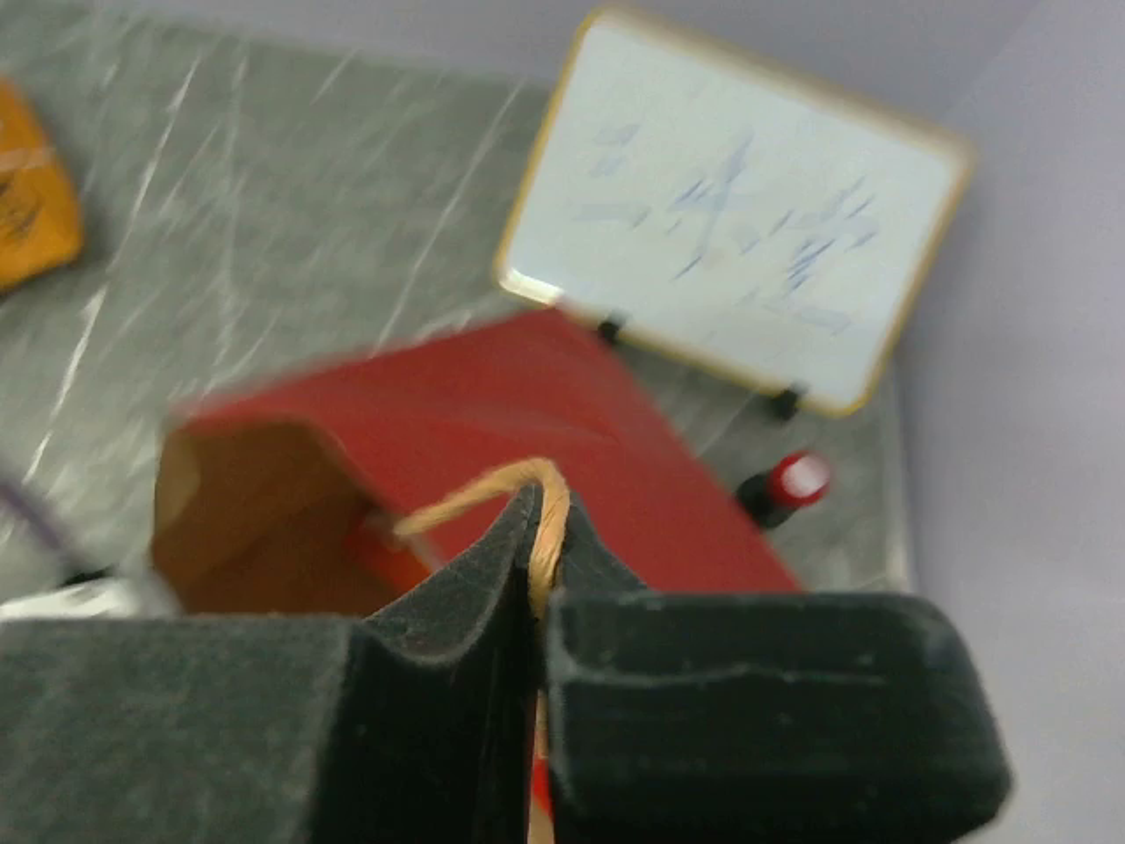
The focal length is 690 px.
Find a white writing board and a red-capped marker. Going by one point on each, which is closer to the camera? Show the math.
White writing board: at (721, 201), depth ≈ 50.7 cm
Red-capped marker: at (795, 484), depth ≈ 44.8 cm
Depths: 44.8 < 50.7
Closer: red-capped marker
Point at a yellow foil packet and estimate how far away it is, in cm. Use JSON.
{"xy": [41, 218], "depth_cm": 47.0}
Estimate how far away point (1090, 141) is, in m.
0.451
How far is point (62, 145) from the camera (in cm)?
53.3
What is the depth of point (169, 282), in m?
0.506
